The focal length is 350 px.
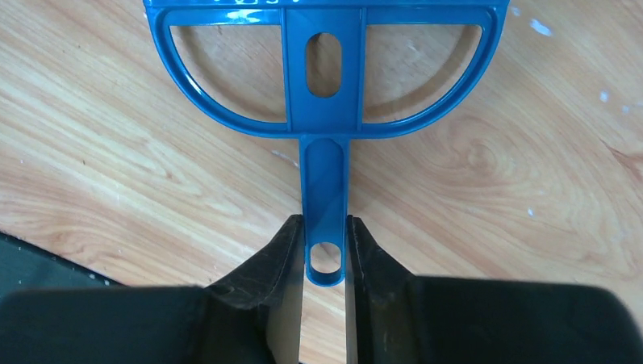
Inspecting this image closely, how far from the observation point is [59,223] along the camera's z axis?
0.17 m

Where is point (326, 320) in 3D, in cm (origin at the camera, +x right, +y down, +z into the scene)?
(0.3, 7.9, 19.8)

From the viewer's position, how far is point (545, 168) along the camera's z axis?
0.466ft

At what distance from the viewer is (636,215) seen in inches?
6.01

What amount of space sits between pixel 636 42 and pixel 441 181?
0.08 meters

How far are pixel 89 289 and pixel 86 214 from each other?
0.16 metres

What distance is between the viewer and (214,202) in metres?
0.16

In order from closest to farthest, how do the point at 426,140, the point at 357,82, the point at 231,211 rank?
the point at 357,82 → the point at 426,140 → the point at 231,211

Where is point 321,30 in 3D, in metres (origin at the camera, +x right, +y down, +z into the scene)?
(0.000, -0.046, 0.105)

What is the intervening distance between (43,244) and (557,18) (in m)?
0.24

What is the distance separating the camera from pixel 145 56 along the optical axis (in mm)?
124

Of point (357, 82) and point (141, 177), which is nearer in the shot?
point (357, 82)

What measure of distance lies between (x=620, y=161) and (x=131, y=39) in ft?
0.64

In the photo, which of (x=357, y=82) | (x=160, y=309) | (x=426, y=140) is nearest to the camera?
(x=160, y=309)

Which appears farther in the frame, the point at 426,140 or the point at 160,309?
the point at 426,140

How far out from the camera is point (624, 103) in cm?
12.7

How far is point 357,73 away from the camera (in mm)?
111

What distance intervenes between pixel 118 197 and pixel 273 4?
114mm

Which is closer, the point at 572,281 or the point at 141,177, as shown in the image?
the point at 141,177

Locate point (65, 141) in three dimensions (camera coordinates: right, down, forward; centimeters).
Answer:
(-10.7, -1.7, 14.4)

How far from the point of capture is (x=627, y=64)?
0.12 meters

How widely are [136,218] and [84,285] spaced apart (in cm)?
6.1

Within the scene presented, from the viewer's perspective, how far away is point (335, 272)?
0.17 m
